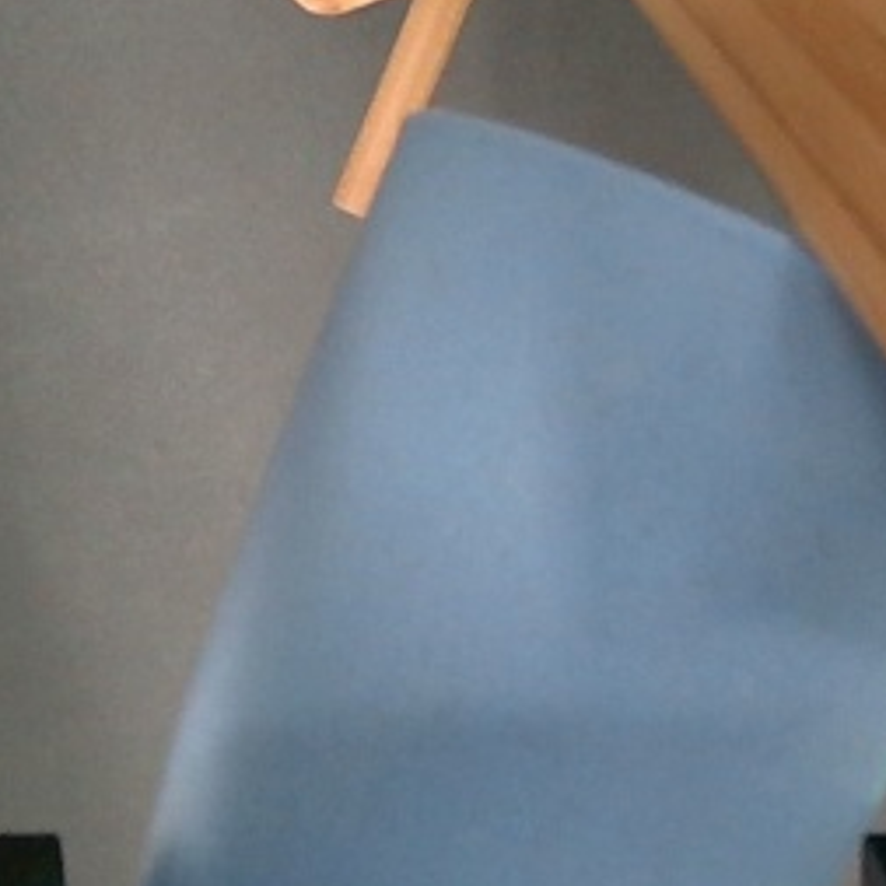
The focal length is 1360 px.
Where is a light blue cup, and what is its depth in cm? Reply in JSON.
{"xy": [614, 583], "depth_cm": 11.4}
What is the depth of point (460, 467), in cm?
11.7
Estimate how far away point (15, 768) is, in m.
0.577
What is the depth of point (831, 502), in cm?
11.2
